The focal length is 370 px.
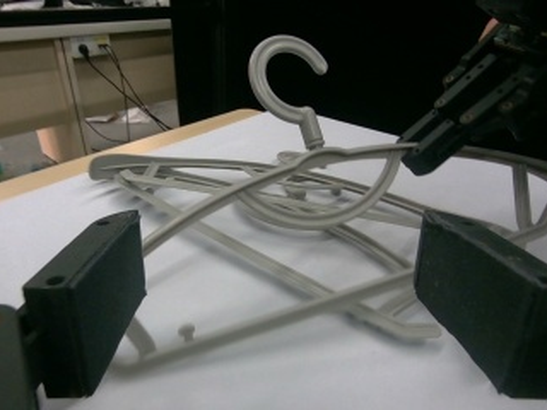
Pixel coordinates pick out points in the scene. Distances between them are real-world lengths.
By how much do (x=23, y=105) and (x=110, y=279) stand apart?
5.455 ft

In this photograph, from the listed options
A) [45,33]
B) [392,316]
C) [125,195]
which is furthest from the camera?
[45,33]

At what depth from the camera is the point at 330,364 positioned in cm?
23.9

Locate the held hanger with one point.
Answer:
[296, 175]

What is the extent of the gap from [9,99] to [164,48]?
0.70m

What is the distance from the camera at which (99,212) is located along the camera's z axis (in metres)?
0.38

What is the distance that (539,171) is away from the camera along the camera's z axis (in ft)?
1.00

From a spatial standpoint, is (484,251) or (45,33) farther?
(45,33)

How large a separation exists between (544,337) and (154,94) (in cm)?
188.6

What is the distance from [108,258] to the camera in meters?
0.08

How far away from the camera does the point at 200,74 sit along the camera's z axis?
58.36 inches

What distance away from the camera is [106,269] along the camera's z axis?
76 millimetres

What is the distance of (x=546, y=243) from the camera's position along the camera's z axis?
0.36m

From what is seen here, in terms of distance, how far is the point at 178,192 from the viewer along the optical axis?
419 millimetres

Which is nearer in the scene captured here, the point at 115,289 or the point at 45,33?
the point at 115,289

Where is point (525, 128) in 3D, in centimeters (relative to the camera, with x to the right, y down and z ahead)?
(16.1, -4.9, 24.7)

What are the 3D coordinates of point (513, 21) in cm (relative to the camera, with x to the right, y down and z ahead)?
(15.7, -12.1, 25.3)

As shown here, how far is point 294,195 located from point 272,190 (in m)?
0.03
